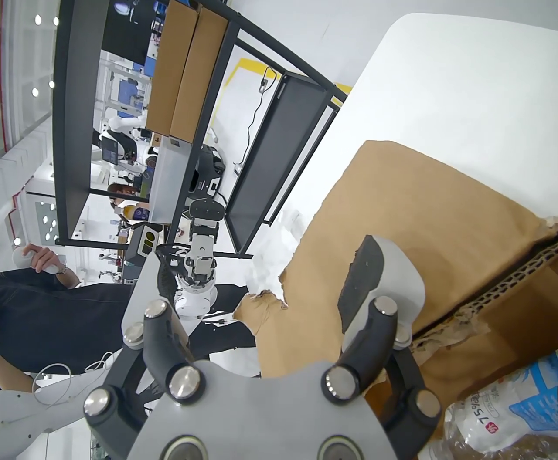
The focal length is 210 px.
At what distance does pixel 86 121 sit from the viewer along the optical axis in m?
0.61

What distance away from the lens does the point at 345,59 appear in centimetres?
114.1

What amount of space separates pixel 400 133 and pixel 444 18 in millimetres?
152

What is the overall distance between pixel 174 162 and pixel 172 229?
0.793ft

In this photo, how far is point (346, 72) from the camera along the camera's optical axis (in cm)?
112.8

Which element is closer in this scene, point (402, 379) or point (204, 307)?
point (402, 379)

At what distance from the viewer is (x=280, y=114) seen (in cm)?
88.8

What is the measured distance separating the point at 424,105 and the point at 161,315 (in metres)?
0.34

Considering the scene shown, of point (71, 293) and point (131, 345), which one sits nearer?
point (131, 345)

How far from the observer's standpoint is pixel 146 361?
64 mm

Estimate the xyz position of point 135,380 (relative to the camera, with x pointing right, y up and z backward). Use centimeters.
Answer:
(-4.9, -5.3, -6.9)

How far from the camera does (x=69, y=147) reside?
516mm

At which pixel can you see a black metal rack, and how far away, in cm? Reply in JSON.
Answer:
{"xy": [70, 109], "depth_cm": 47.2}

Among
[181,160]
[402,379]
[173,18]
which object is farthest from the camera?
[181,160]

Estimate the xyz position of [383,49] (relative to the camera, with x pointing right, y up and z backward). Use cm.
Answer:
(16.4, 27.4, -30.6)

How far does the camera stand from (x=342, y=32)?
1182mm

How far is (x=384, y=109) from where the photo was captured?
299 mm

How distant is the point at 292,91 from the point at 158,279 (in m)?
0.94
